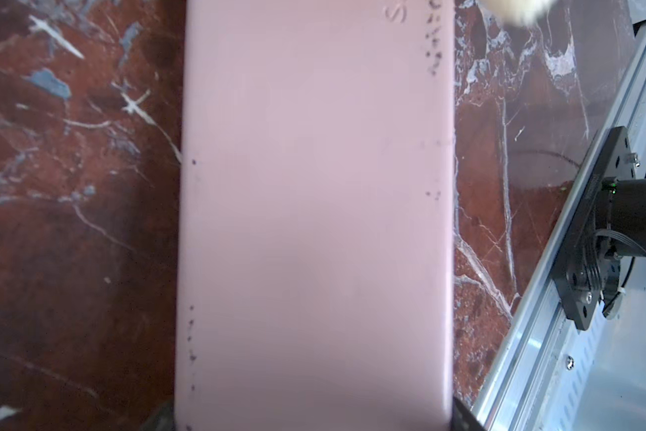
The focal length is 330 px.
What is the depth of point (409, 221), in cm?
8.1
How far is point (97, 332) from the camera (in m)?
0.092
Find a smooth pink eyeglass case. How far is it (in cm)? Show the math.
Location: (315, 372)
Endpoints: (181, 227), (452, 230)
Size in the image = √((452 − 181)² + (230 − 227)²) = 271 px
Physical size ≈ 6.6 cm
Distance from the camera = focal length × physical size / size in the image = 330 × 6.6 / 271 = 8.0 cm
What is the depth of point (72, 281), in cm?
8.9
